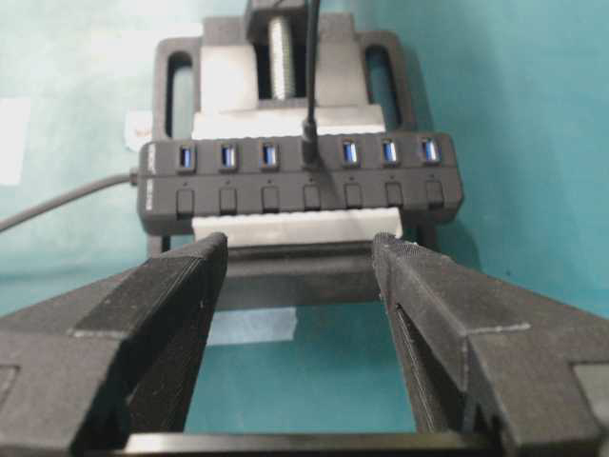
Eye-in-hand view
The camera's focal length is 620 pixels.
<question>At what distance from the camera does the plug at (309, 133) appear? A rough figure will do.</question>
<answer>It's about 0.29 meters away.</answer>
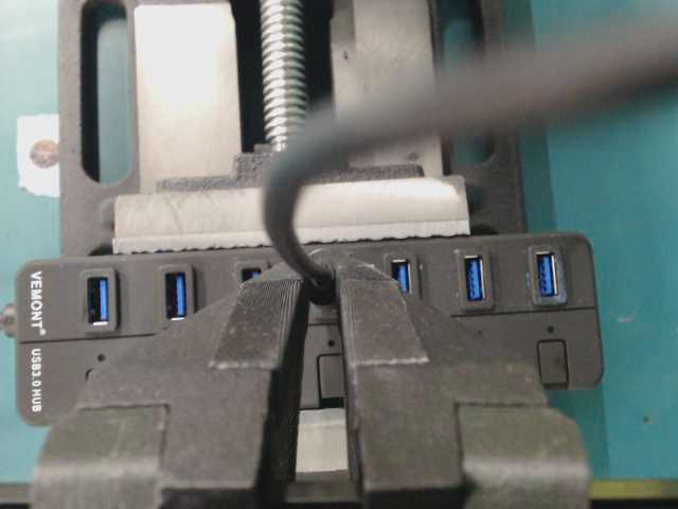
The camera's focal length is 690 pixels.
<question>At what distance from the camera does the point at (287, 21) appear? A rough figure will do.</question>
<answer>It's about 0.21 meters away.</answer>
